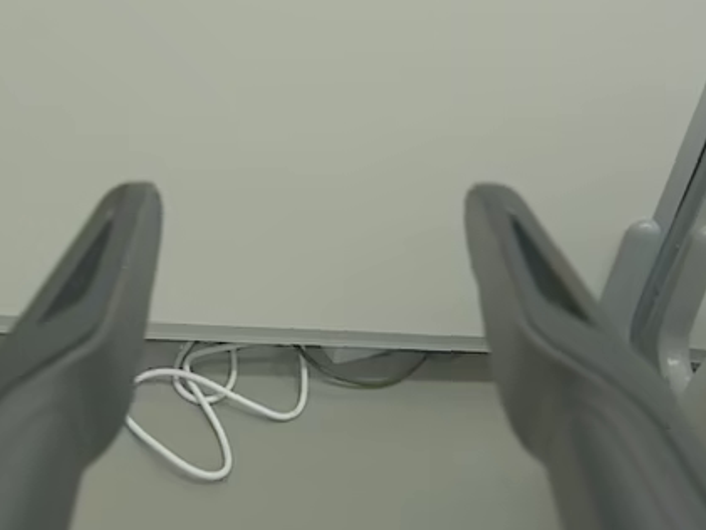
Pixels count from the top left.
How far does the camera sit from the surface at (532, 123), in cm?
78.8 cm from the camera.

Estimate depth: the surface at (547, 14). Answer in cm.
About 72.4 cm from the camera.

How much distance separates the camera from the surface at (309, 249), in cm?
Roughly 82.6 cm.

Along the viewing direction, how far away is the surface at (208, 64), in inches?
Roughly 27.5 in from the viewpoint.

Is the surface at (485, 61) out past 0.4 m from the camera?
Yes.

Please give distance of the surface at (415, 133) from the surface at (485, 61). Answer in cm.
Around 9.4 cm.

